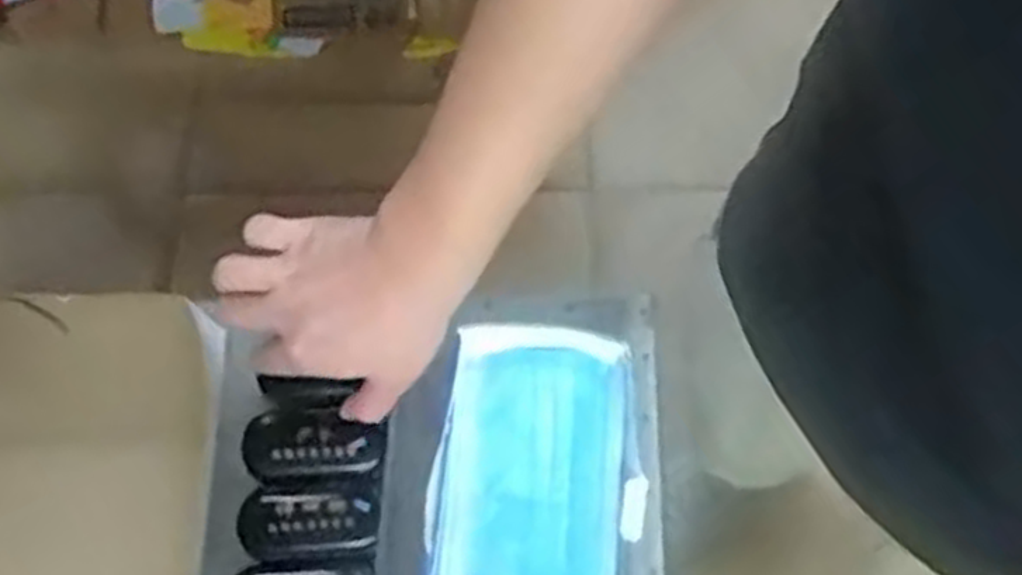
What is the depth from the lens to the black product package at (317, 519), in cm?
60.3
